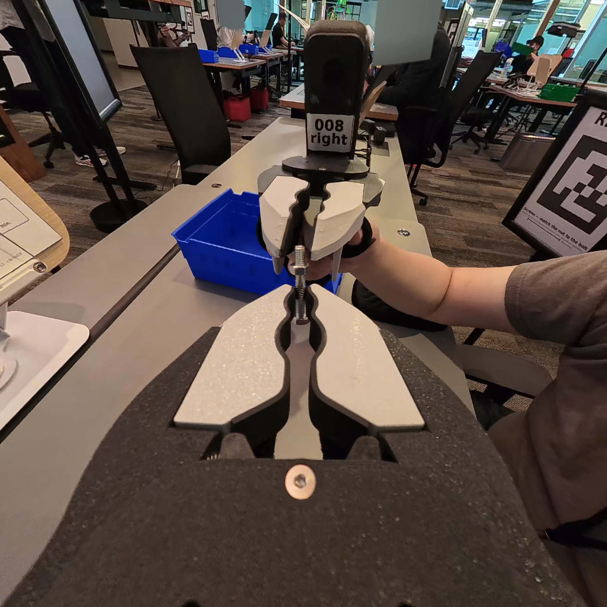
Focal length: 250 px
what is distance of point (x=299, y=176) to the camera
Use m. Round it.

About 0.2 metres.

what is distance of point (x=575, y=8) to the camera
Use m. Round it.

About 4.4 metres.

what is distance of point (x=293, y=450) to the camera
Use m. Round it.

About 0.3 metres.

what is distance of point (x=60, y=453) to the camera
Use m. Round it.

About 0.3 metres.

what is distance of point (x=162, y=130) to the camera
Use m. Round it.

About 3.5 metres.

